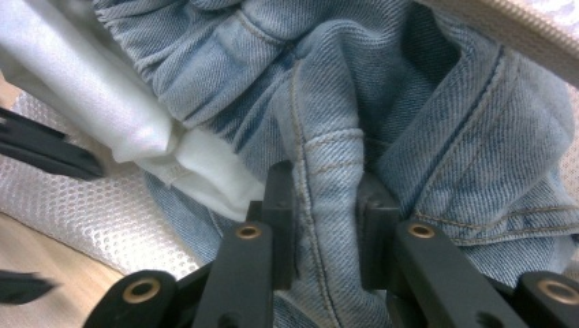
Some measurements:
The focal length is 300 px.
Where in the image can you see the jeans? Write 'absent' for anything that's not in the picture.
411,130
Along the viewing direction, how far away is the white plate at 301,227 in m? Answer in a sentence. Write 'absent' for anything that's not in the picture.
absent
